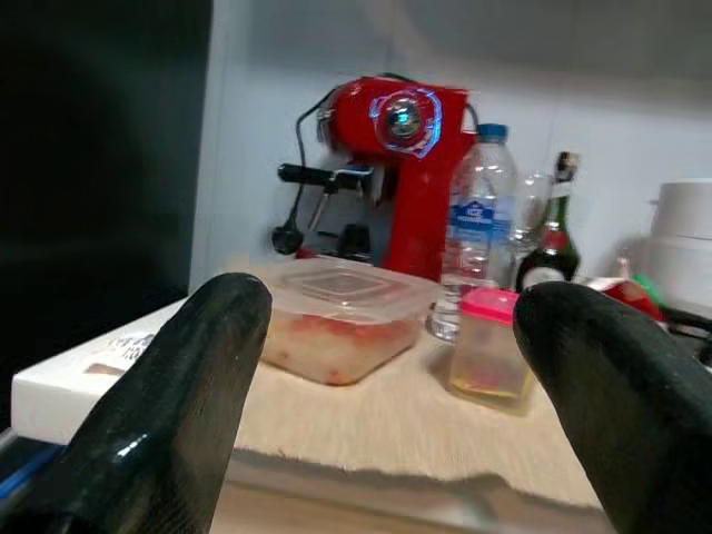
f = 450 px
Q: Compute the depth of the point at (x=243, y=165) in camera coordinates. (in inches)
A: I'd say 32.7in.
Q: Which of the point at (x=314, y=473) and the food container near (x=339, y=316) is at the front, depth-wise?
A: That would be the point at (x=314, y=473).
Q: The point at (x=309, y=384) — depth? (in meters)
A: I'd estimate 0.313m.
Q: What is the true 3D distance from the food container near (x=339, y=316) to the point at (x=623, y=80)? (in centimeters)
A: About 83.3cm apart.
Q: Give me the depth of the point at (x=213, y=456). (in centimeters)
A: Somewhere near 7.0cm.
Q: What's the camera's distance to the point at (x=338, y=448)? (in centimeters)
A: It's 25.5cm away.
